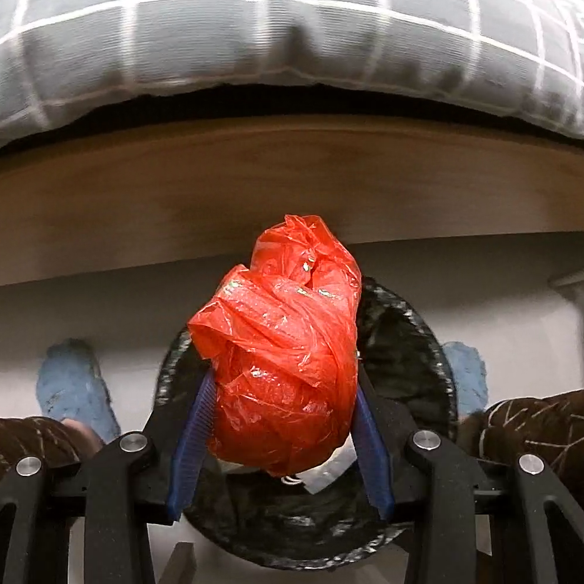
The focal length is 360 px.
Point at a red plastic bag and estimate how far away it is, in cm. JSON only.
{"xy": [276, 330], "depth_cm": 9.1}
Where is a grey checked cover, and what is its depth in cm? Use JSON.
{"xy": [377, 17], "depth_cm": 10.9}
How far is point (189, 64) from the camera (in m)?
0.110
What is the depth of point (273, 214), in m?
0.272
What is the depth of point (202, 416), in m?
0.091
